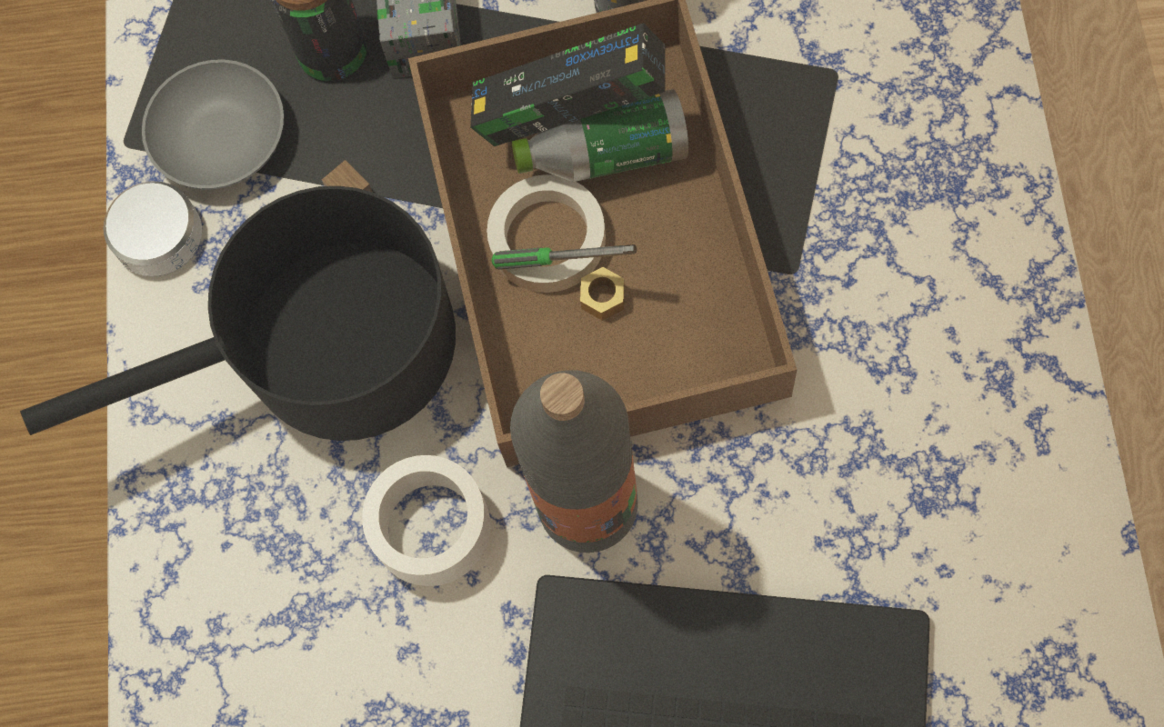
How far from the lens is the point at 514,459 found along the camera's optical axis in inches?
55.97

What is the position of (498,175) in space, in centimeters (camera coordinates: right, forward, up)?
(-7.8, 153.0, 17.6)

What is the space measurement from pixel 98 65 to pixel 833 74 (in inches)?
61.48

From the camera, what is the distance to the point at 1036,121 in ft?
4.982

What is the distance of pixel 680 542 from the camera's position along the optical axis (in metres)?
1.408

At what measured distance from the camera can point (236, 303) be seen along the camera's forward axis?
145.3 centimetres

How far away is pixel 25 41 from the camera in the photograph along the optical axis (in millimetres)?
2718

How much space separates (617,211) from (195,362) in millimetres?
410

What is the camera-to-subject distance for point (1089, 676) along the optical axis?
1350mm

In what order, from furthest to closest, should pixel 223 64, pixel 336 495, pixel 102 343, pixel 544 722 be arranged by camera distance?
pixel 102 343 → pixel 223 64 → pixel 336 495 → pixel 544 722

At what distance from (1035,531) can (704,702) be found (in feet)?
1.051

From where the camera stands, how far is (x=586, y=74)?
4.617ft

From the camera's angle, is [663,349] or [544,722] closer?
[544,722]

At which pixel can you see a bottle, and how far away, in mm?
[576,459], 1175 mm

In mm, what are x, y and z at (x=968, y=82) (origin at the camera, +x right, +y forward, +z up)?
(365, 1536, 265)

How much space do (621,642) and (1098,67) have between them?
62.0cm

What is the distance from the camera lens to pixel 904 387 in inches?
56.76

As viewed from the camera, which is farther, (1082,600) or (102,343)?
(102,343)
